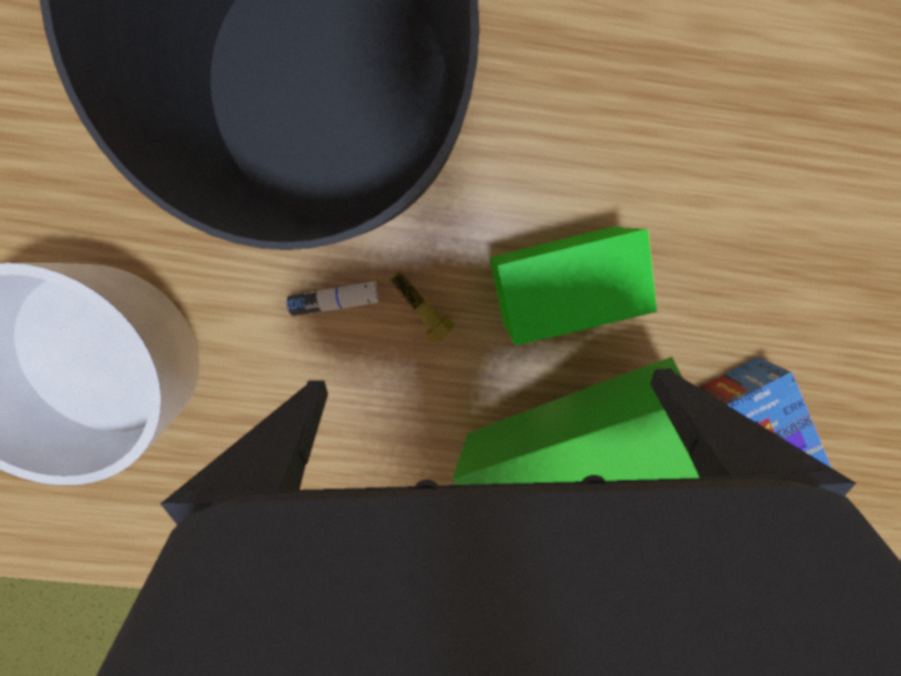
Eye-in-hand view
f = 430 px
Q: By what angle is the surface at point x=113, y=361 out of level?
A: ~0°
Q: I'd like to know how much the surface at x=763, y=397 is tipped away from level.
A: ~0°
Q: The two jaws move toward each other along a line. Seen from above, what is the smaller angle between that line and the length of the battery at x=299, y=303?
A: ~7°
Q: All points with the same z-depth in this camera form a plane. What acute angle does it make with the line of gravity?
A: ~74°
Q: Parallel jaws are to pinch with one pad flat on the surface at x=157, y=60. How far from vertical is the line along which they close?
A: ~85°
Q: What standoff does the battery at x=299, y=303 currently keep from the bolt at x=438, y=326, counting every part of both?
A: ~7 millimeters
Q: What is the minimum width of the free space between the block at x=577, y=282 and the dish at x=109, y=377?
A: ~152 millimeters
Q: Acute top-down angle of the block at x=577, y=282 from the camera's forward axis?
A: ~80°
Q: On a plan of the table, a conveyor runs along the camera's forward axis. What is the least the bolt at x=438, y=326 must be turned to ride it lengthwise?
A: ~36°
